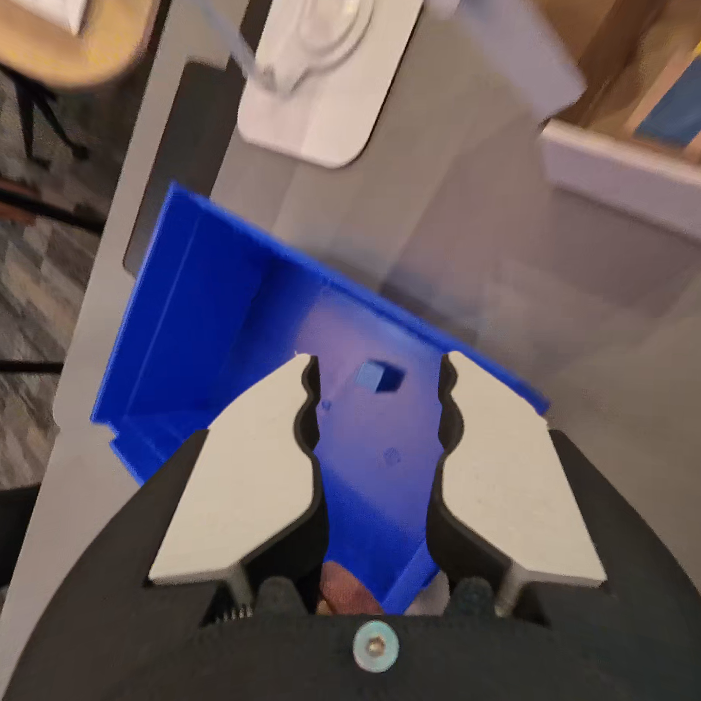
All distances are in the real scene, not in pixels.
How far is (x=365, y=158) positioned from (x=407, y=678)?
353mm

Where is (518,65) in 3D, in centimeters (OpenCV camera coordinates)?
(7.7, -12.4, 17.5)

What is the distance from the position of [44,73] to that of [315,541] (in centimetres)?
28.4

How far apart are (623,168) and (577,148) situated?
0.081 ft

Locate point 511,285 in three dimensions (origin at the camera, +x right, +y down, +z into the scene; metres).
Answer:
(0.114, -0.042, 0.257)

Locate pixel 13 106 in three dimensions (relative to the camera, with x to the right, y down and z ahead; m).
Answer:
(-1.975, -1.407, 2.573)

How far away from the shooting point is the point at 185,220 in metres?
0.31

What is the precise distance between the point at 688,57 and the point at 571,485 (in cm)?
23.7

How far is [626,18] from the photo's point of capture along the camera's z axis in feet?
0.68

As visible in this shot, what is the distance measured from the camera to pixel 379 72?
1.082 feet

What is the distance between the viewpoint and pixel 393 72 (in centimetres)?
32.3

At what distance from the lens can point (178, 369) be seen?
36.6cm

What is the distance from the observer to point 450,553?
0.215ft

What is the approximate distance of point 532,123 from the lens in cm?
26.2

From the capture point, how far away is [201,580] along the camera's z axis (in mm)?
59

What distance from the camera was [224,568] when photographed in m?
0.06

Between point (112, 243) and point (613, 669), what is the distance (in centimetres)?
62.8

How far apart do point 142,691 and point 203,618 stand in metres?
0.01
